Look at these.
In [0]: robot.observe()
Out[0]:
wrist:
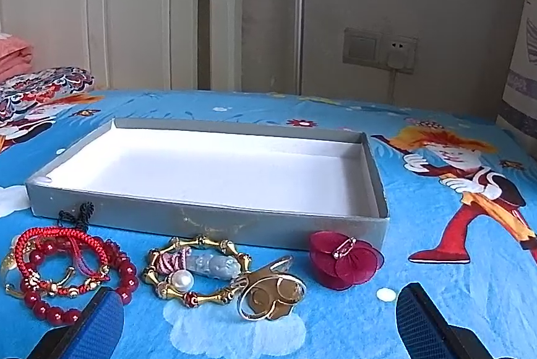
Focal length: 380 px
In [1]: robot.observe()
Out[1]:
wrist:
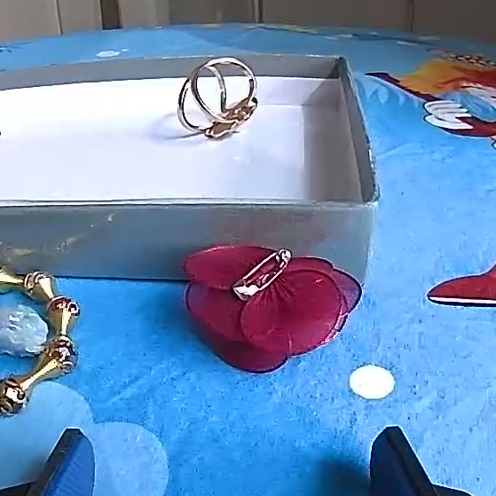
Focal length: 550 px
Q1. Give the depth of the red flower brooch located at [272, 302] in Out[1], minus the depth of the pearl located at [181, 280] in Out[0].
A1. -8.3 centimeters.

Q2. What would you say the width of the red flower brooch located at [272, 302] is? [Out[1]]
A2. About 4.5 centimeters.

